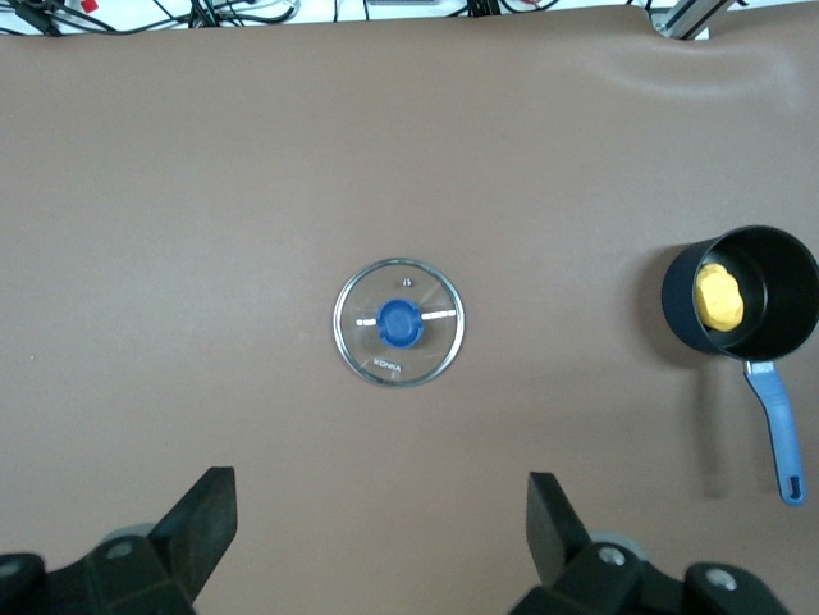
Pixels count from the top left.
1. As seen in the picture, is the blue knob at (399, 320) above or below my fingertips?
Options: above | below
above
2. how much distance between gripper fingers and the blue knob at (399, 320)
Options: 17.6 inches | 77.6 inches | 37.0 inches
17.6 inches
